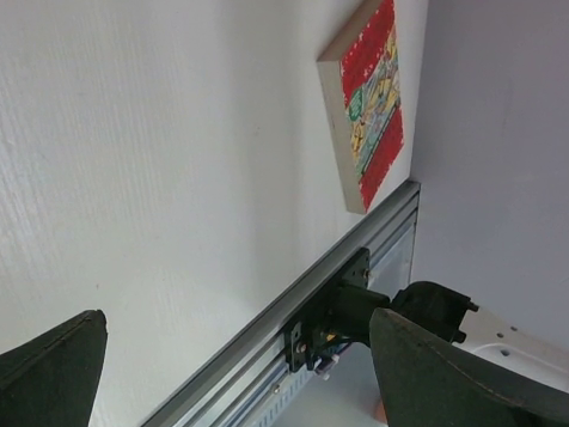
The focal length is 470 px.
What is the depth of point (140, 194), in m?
0.29
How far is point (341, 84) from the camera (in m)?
0.42
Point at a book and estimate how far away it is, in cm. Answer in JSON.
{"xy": [359, 72], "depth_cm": 44.5}
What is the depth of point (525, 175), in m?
0.66
